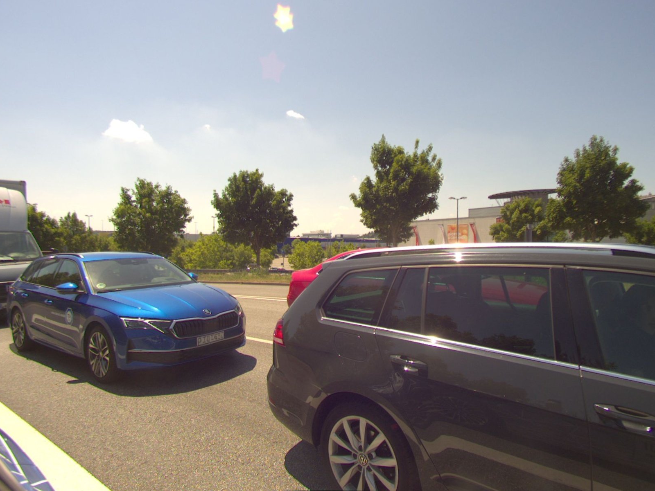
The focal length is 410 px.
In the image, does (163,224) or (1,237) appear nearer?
(1,237)

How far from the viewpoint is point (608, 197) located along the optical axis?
23417 mm

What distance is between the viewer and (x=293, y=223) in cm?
3571

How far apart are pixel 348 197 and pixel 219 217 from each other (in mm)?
14336

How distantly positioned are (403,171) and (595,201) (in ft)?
37.4

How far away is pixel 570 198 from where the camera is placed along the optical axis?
80.1 feet

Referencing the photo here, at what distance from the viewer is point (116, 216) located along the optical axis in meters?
38.7

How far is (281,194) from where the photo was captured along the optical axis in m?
36.0

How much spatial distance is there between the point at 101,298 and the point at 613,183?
27070mm

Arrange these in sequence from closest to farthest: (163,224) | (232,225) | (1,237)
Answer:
(1,237) → (232,225) → (163,224)

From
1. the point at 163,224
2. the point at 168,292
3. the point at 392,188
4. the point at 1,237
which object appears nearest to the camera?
the point at 168,292

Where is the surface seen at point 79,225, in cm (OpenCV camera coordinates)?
(-3404, -262, 5619)

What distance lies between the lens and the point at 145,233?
37.9m

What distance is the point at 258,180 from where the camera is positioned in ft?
117

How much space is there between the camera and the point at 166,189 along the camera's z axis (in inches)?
1519

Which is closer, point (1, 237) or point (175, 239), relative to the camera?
point (1, 237)

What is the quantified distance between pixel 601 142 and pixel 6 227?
2819cm

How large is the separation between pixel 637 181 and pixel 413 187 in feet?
43.3

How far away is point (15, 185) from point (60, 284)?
779 cm

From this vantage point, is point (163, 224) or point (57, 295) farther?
point (163, 224)

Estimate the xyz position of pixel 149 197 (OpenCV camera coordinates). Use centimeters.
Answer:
(-1688, -437, 3869)

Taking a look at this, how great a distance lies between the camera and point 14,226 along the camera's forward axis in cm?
989

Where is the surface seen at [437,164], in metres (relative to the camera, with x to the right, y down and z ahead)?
(6.56, -4.72, 24.37)
